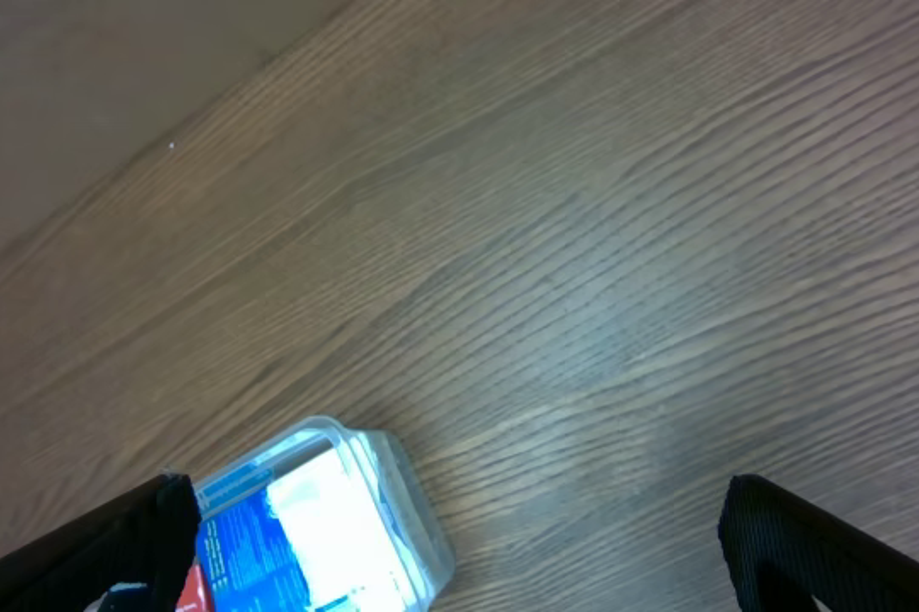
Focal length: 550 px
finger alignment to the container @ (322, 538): 84 mm left; 214 mm down.
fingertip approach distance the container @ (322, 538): 188 mm.
